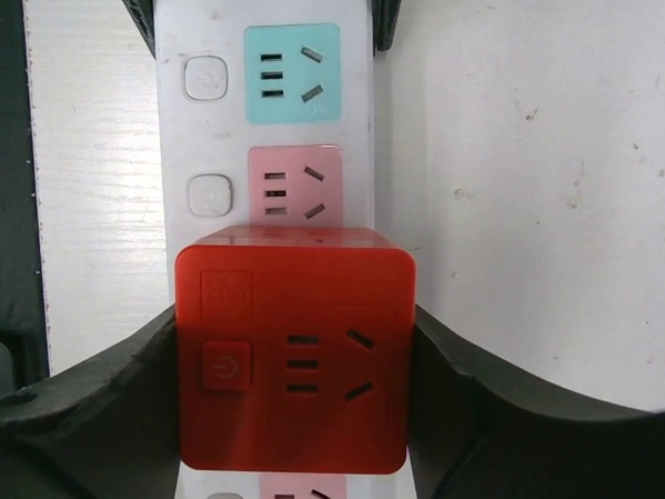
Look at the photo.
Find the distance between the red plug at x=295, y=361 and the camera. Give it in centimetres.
11.4 centimetres

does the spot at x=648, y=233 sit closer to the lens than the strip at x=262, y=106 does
No

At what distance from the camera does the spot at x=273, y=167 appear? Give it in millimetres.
171 millimetres

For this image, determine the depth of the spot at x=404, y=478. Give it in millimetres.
227 millimetres

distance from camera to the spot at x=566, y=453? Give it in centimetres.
5.5 centimetres

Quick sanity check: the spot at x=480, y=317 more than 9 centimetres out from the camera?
Yes

